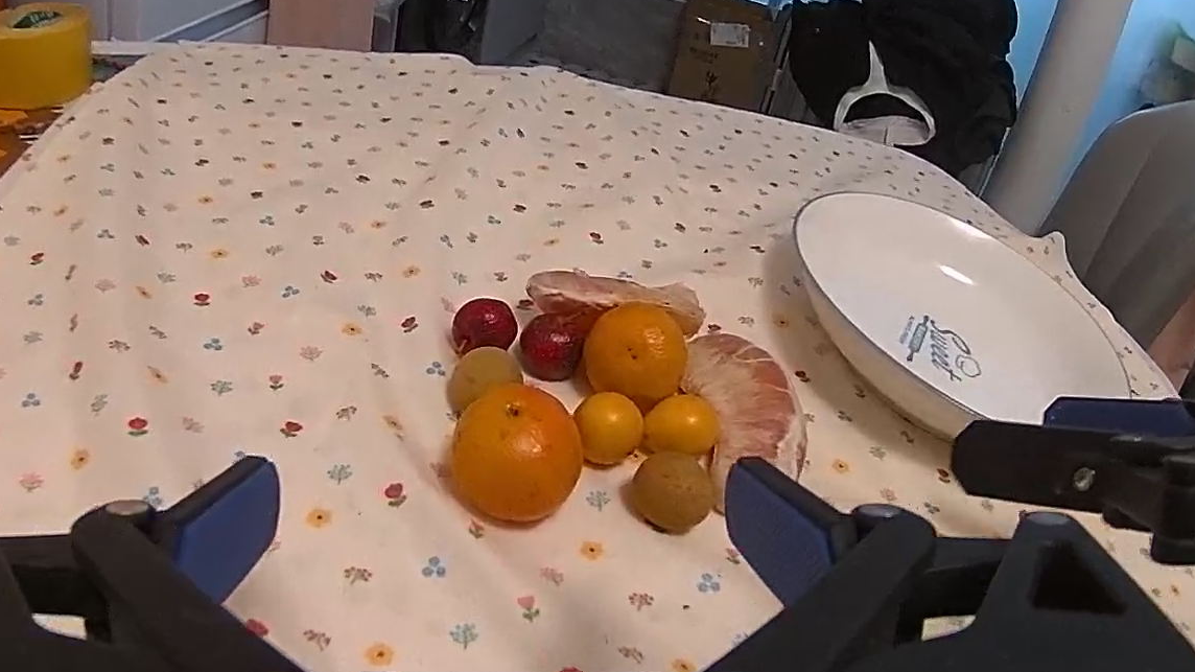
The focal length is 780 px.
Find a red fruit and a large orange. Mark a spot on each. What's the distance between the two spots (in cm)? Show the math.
Red fruit: pixel (482, 322), depth ~ 29.6 cm
Large orange: pixel (516, 454), depth ~ 22.9 cm
Difference across the image ~ 3.8 cm
Depth difference = 29.6 - 22.9 = 6.7 cm
Straight-line distance = sqrt(difference across the image**2 + depth difference**2) = sqrt(3.8**2 + 6.7**2) = 7.7 cm
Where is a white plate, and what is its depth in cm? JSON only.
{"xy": [945, 322], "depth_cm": 38.3}
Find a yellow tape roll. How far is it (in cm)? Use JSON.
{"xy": [34, 48], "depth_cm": 40.4}
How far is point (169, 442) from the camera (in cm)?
22.7
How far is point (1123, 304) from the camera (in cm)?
89.9
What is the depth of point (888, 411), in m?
0.32
